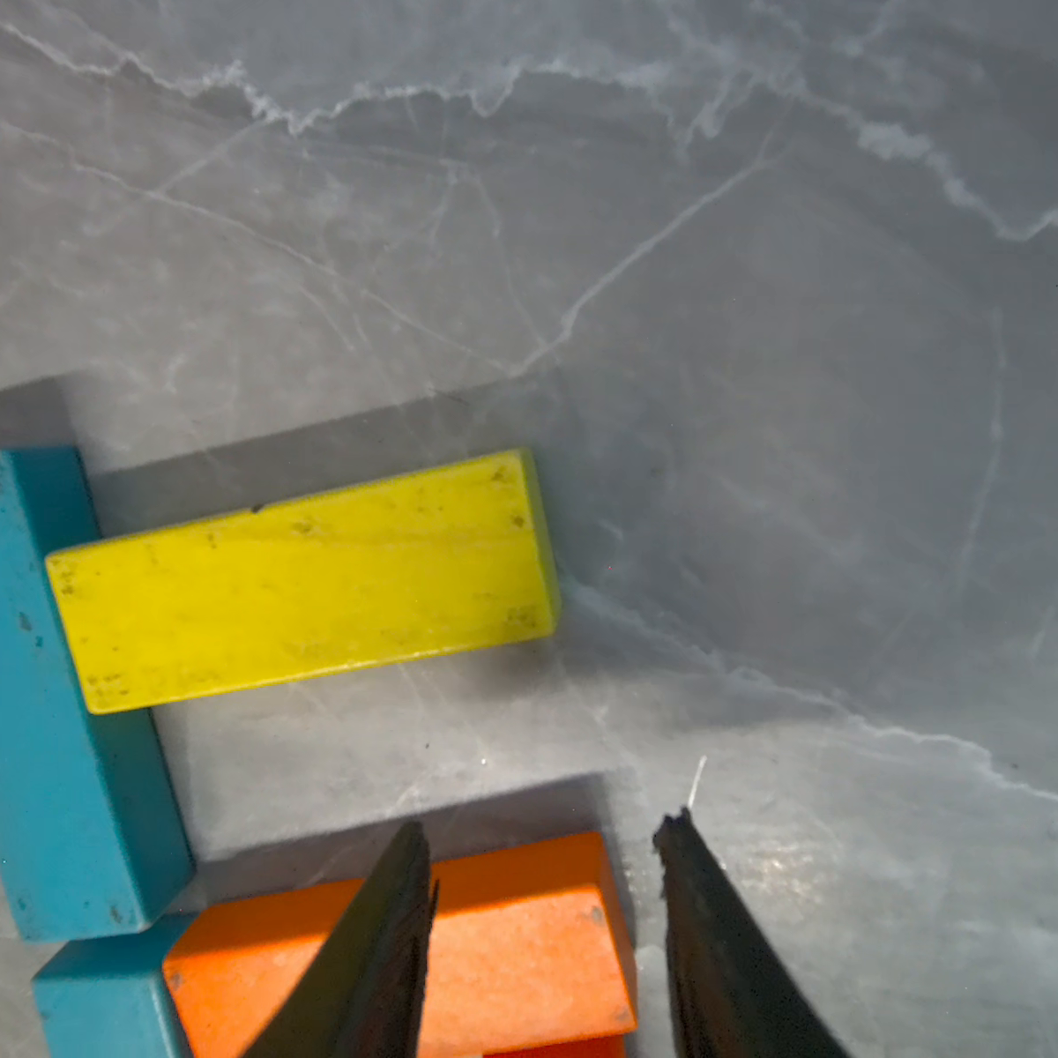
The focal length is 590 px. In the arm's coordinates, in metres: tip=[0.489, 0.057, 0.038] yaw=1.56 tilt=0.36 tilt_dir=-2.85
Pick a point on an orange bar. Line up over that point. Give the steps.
Orange bar: pixel (516, 935)
Where the gripper would land: (565, 774)
Error right in the picture ≈ -0.008 m
Error up in the picture ≈ -0.023 m
Picture right, in the arm's axes = (cos(yaw), sin(yaw)) = (cos(1.56), sin(1.56)) = (0.011, 1.000)
Picture up, in the arm's axes = (-sin(yaw), cos(yaw)) = (-1.000, 0.011)
Move = error right × picture right + error up × picture up = -0.008 × (0.011, 1.000) + (-0.023) × (-1.000, 0.011) = (0.023, -0.008) m
Target = tip + move = (0.489, 0.057) + (0.023, -0.008) = (0.512, 0.049) m
Distance to move = √(0.023² + (-0.008)²) = 0.024 m
Lined up before moving (within 0.02 m)? 0.024 ≥ 0.02, so no
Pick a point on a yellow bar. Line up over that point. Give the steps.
Yellow bar: pixel (306, 577)
Where the gripper would land: (565, 774)
Error right in the picture ≈ -0.044 m
Error up in the picture ≈ 0.040 m
Picture right, in the arm's axes = (cos(yaw), sin(yaw)) = (cos(1.56), sin(1.56)) = (0.011, 1.000)
Picture up, in the arm's axes = (-sin(yaw), cos(yaw)) = (-1.000, 0.011)
Move = error right × picture right + error up × picture up = -0.044 × (0.011, 1.000) + 0.040 × (-1.000, 0.011) = (-0.040, -0.044) m
Target = tip + move = (0.489, 0.057) + (-0.040, -0.044) = (0.449, 0.013) m
Distance to move = √((-0.040)² + (-0.044)²) = 0.059 m
Lined up before moving (within 0.02 m)? 0.059 ≥ 0.02, so no
